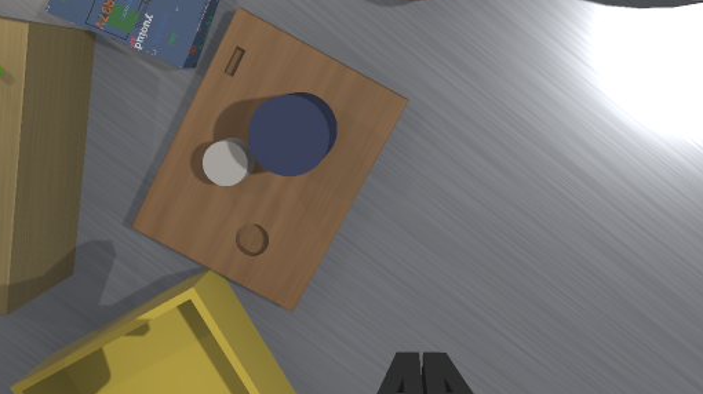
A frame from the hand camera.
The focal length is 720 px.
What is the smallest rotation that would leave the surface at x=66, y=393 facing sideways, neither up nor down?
0°
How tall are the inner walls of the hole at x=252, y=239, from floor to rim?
7 mm
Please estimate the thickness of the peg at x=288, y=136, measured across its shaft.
34 mm
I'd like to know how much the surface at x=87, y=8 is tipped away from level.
12°
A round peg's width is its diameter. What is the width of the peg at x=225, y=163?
21 mm
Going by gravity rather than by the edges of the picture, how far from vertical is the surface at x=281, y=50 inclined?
90°
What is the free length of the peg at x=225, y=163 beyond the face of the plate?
16 mm
